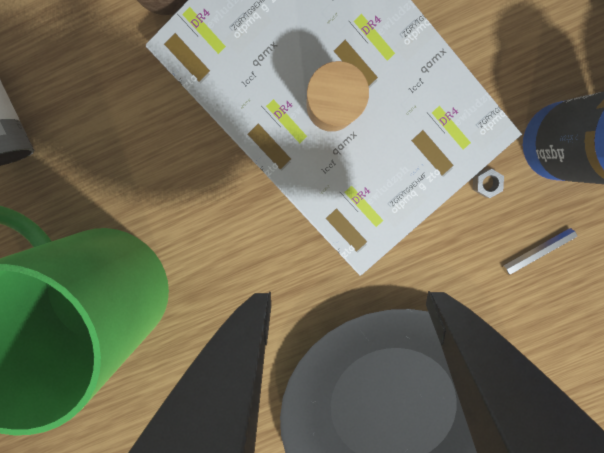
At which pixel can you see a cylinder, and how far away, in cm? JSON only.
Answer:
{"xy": [336, 95], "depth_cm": 18.4}

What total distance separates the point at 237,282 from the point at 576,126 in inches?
8.56

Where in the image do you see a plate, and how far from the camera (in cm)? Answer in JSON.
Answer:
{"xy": [375, 395], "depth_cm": 28.6}

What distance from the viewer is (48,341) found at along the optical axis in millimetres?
258

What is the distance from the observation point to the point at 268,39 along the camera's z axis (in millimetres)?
221

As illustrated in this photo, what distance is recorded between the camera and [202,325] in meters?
0.282

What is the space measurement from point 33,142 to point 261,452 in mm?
264

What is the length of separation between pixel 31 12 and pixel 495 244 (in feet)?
1.082

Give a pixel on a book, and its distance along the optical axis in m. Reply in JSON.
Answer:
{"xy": [360, 164], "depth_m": 0.232}

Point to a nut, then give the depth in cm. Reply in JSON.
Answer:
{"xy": [494, 188], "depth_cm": 26.0}

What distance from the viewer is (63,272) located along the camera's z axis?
0.189 m

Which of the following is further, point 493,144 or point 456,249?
point 456,249

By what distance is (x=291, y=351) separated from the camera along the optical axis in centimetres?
28.5

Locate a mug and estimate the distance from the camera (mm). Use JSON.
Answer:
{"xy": [49, 329], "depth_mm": 266}

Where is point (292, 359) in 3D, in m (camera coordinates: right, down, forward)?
(-0.007, 0.093, 0.286)

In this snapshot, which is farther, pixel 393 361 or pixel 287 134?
pixel 393 361

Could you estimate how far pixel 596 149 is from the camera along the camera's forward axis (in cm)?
19.5

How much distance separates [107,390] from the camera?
0.955 feet

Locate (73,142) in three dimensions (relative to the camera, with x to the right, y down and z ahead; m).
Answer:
(-0.147, -0.054, 0.263)

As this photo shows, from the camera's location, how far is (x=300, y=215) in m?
0.269

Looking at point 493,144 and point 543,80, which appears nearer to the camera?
point 493,144

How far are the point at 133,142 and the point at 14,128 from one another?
0.215 feet
